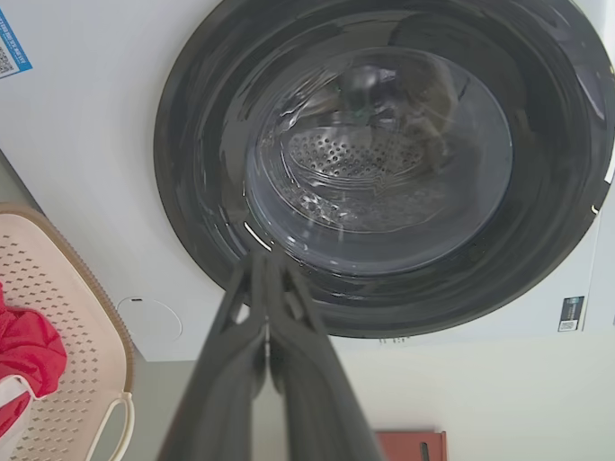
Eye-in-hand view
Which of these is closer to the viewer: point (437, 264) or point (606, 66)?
Point (606, 66)
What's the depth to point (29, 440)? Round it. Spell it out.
Fifty-one centimetres
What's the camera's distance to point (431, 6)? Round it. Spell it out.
Forty centimetres
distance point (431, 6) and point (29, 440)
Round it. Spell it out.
Sixty-five centimetres
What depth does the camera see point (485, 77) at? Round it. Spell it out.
Forty-five centimetres
